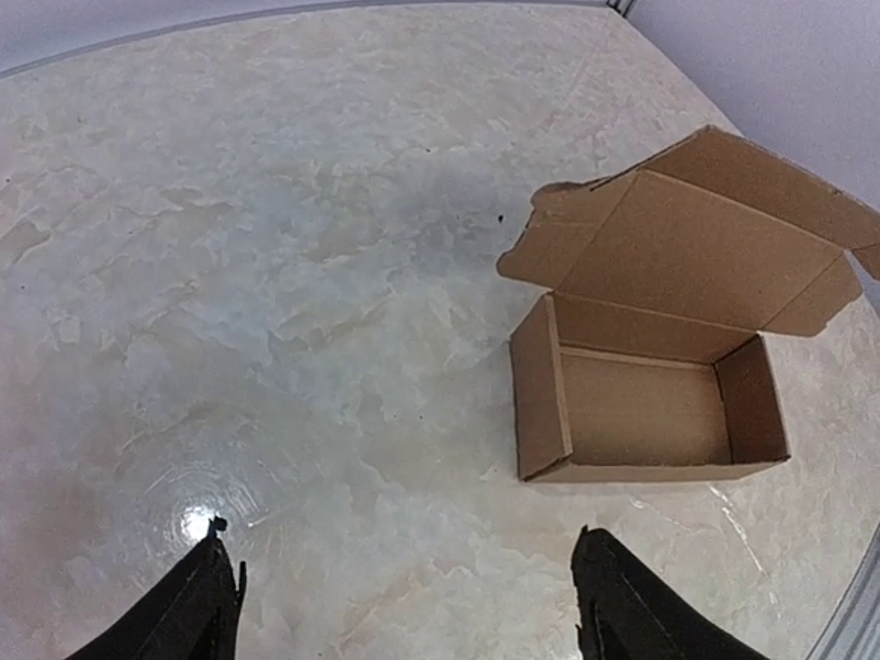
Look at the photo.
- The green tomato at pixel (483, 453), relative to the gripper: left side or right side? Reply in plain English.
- The camera can't see the green tomato from here.
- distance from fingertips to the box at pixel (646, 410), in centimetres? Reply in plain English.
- The gap is 27.9 cm.
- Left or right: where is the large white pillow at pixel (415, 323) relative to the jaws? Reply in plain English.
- This image doesn't seem to have a large white pillow in it.
